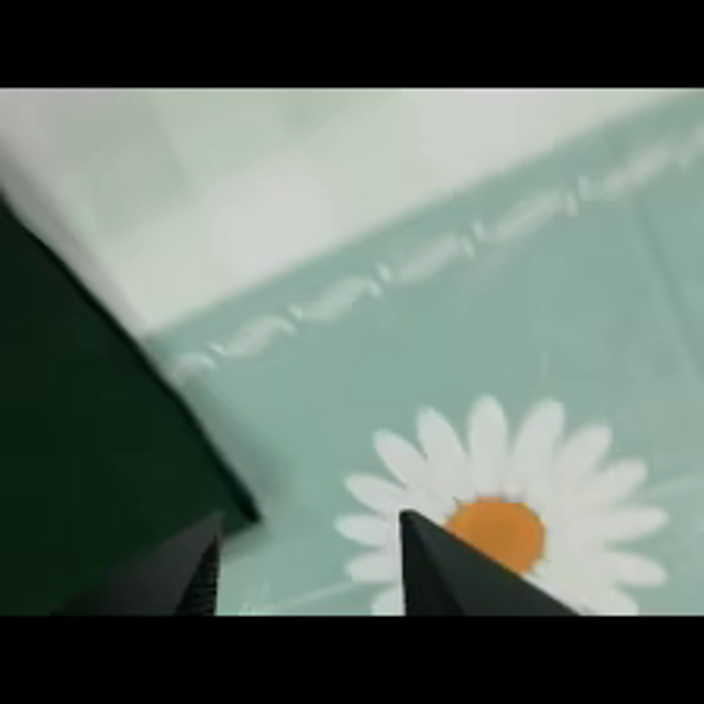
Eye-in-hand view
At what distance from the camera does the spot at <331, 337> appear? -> 28.4 centimeters
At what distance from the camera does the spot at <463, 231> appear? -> 26.4 centimeters
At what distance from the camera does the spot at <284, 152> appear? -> 26.9 centimeters
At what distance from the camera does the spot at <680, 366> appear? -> 25.8 centimeters
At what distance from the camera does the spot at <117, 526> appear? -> 33.1 centimeters
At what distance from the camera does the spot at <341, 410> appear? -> 29.0 centimeters
